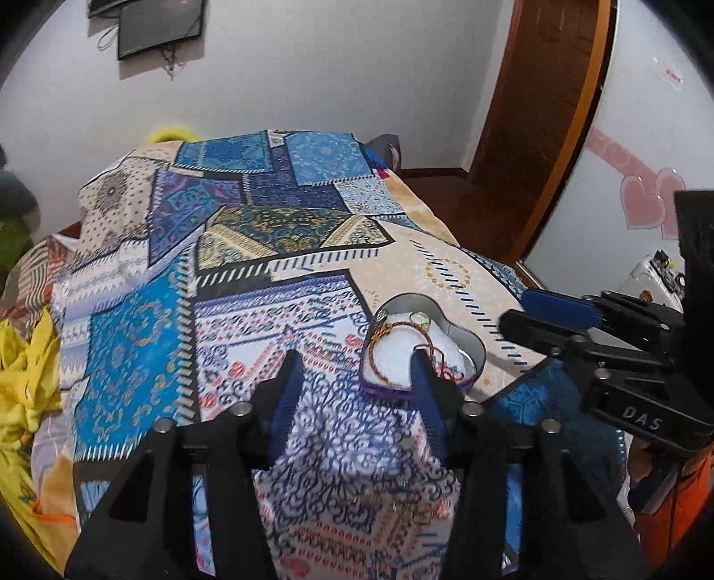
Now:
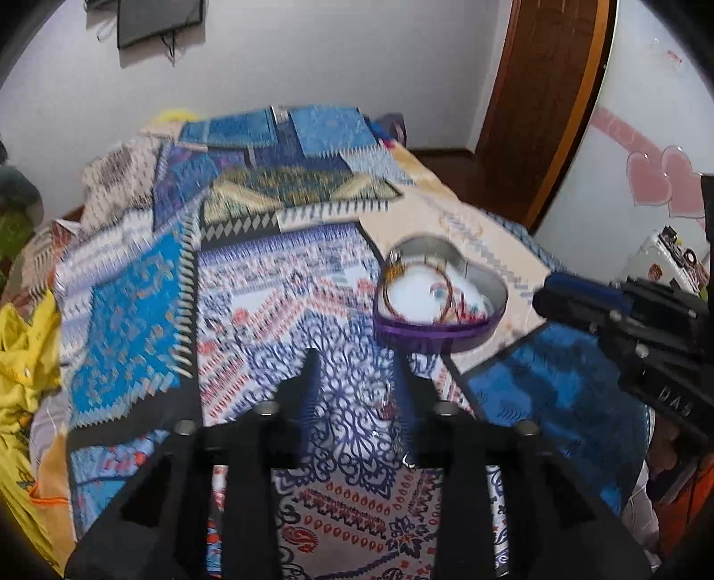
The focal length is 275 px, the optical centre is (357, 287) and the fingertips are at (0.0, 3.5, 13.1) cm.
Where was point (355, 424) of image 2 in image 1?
[342, 472]
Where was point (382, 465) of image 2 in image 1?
[364, 506]
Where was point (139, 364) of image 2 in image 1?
[144, 413]
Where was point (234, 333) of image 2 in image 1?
[232, 387]
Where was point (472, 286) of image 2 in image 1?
[454, 344]
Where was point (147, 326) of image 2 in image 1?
[149, 375]
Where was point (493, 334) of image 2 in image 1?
[471, 389]
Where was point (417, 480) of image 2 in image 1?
[395, 520]
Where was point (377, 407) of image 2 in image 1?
[361, 456]
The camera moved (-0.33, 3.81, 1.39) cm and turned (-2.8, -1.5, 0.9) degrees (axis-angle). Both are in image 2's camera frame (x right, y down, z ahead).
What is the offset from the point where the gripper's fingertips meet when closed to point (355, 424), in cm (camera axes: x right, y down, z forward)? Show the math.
Match in image 1: (342, 472)
Lens distortion: too large to triangulate
Depth ≈ 15.5 cm
Right of the camera ≈ -0.1 cm
Down from the camera ≈ 8.5 cm
Offset = (right, down, depth) − fingertips = (-0.1, 8.5, 15.5) − (0.0, 3.5, 13.1) = (-0.1, 5.0, 2.4) cm
Would the fingertips close on that exact spot? no
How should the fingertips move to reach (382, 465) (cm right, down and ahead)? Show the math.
Match in image 1: (364, 506)
Lens distortion: too large to triangulate
Depth ≈ 13.7 cm
Right of the camera ≈ 1.5 cm
Down from the camera ≈ 10.5 cm
Offset = (right, down, depth) − fingertips = (1.5, 10.5, 13.7) − (0.0, 3.5, 13.1) = (1.5, 7.0, 0.6) cm
Would the fingertips close on that exact spot? no
